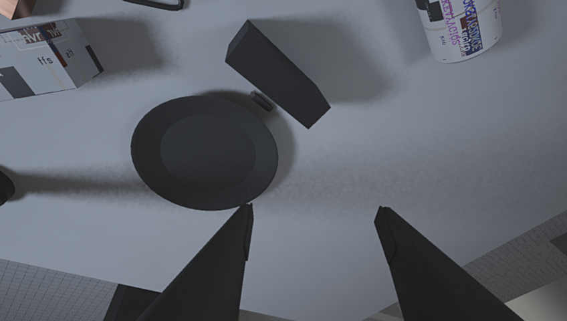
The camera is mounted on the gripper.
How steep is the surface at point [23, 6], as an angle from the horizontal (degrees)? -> About 90°.
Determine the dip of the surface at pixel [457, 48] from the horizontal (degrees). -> About 43°.
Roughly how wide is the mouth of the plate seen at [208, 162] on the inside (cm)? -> About 22.4 centimetres.
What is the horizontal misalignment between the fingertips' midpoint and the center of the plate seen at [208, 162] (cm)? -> About 18.2 centimetres.
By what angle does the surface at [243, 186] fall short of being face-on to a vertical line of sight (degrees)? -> About 25°.
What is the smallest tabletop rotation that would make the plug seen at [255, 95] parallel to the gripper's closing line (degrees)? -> About 43°.
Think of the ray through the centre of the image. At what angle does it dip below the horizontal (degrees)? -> About 53°.
